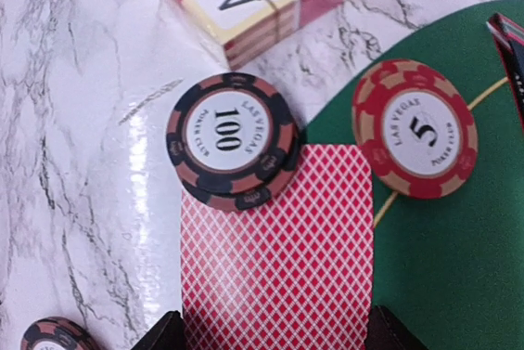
Prompt: Which way would a fan aimed from the red-and-white chip at (x=414, y=122) at the red-backed card at (x=277, y=273) push the air, left or right as seen by the camera?
Response: left

Prompt: In the horizontal range covered by the red-and-white chip at (x=414, y=122) and the red-backed card at (x=277, y=273), is the red-and-white chip at (x=414, y=122) at the left or right end?
Response: right

Prompt: Which of the red-backed card at (x=277, y=273) or the red-and-white chip at (x=414, y=122) would a wiper moving downward from the image's top border reach sooner?
Response: the red-and-white chip

